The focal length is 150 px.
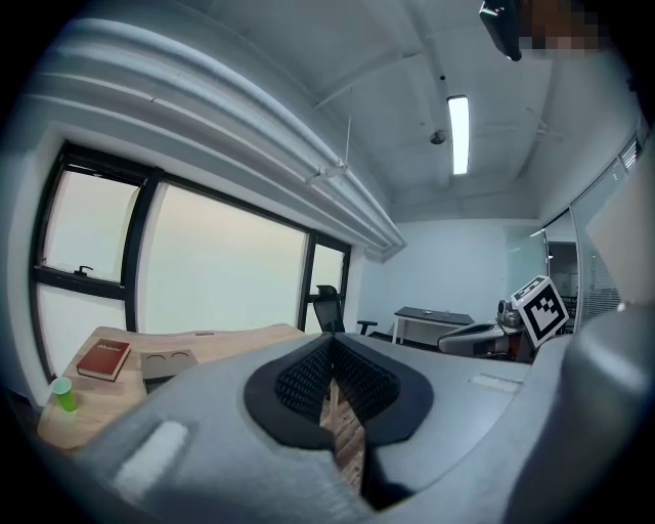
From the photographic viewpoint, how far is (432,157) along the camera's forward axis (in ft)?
6.406

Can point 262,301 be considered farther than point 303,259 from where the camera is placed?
No

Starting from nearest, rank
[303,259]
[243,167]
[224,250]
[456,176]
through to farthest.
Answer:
[243,167] → [224,250] → [303,259] → [456,176]

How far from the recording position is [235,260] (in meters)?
1.277

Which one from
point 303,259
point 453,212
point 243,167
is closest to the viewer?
point 243,167

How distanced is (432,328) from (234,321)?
3138 millimetres

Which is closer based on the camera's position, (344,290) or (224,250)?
(224,250)

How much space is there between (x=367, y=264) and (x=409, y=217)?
1499 millimetres

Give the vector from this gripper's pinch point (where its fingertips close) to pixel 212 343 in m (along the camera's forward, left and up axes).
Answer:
(0.589, 0.680, -0.430)

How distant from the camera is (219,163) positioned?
82.9 cm

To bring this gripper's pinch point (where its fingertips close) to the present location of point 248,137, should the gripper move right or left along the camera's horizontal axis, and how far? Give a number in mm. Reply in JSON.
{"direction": "left", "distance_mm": 508}

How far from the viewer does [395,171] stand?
2.540 meters

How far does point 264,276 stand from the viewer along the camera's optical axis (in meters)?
1.507

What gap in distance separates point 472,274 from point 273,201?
3.221m

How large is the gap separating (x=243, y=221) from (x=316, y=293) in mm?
1265

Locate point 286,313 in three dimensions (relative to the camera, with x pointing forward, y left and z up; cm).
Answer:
(172.2, 50.8, -63.8)

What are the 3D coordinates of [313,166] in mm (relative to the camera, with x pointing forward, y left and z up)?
(1065, 119, 707)

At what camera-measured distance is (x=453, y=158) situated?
138.0 cm

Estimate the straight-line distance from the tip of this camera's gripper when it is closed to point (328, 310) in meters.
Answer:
1.659

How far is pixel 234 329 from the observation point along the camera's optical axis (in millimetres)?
1260

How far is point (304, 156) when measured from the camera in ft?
3.200

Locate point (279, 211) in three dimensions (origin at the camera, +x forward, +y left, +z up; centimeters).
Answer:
(142.1, 47.8, 46.7)

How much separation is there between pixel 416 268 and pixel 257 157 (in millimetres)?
3030

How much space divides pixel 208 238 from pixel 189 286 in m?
0.411

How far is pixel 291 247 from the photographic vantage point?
1755mm

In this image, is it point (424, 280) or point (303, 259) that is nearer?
point (303, 259)

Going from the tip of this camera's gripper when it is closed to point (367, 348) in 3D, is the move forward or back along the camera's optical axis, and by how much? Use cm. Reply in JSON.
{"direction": "back", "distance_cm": 2.6}
